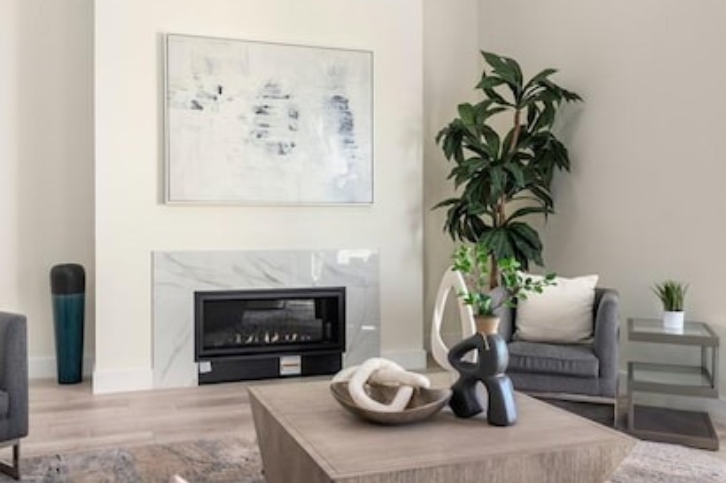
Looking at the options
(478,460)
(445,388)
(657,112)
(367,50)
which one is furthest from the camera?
(367,50)

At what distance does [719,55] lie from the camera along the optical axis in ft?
12.4

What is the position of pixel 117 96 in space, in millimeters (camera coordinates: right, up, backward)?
(-1662, 983, -4214)

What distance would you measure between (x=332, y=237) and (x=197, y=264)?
104 centimetres

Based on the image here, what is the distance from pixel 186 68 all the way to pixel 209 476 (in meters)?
2.82

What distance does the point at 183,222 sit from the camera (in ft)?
14.5

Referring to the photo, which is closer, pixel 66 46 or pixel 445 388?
pixel 445 388

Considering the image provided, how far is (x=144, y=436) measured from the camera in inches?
129

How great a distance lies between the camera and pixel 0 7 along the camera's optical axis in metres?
4.32

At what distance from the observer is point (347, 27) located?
490 centimetres

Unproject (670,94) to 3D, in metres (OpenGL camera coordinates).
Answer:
(1.86, 0.89, -4.06)

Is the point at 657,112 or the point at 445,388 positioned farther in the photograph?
the point at 657,112

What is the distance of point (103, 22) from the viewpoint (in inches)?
164

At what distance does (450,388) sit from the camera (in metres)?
2.18

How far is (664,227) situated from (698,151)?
19.7 inches

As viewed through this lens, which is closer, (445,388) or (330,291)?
(445,388)

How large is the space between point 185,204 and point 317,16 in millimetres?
1740

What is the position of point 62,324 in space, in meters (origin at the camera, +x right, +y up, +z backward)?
(-2.07, -0.57, -4.27)

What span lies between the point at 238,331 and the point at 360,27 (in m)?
2.49

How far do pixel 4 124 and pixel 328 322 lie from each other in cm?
274

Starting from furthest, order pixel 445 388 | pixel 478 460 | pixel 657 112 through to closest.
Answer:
pixel 657 112
pixel 445 388
pixel 478 460

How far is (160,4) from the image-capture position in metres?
4.32

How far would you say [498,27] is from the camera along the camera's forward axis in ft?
18.4
